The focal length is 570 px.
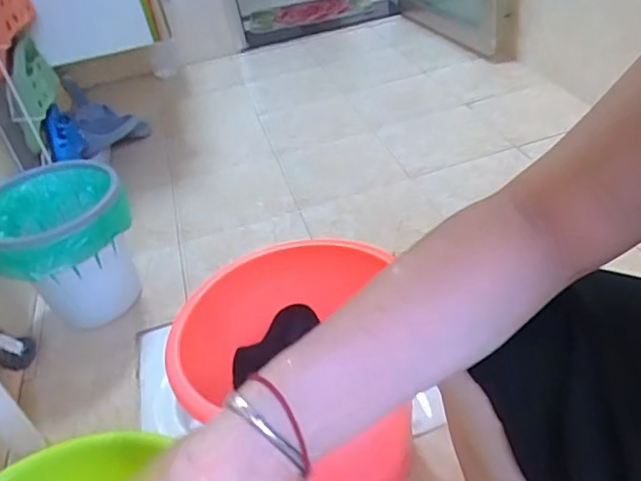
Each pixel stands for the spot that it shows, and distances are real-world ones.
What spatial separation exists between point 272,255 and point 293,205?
0.577 m

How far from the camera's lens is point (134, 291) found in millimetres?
1173

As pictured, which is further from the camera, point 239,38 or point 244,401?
point 239,38

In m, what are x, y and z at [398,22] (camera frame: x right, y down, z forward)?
(0.317, -0.886, 2.297)

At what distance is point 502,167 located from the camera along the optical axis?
4.935 ft

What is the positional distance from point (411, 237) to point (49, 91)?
0.892 meters

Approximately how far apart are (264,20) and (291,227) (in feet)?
4.469

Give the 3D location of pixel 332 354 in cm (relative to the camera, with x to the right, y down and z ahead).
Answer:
(0.6, 5.7, 28.5)

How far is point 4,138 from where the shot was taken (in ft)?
4.339

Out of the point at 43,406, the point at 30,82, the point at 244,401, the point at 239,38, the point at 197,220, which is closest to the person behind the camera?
the point at 244,401

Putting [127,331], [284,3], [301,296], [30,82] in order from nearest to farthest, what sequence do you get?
[301,296], [127,331], [30,82], [284,3]

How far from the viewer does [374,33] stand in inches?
83.75

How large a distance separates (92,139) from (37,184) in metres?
0.519

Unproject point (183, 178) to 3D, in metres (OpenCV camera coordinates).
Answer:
(-0.371, -0.167, 1.562)

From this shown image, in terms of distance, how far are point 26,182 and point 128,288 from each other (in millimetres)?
280

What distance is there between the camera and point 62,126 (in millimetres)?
1447

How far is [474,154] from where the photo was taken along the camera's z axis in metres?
1.530

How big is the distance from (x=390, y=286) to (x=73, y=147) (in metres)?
1.335

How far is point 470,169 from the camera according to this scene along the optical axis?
58.03 inches

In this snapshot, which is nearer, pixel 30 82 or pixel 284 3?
pixel 30 82

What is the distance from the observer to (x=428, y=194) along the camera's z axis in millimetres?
1417

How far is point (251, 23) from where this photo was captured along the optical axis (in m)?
2.350
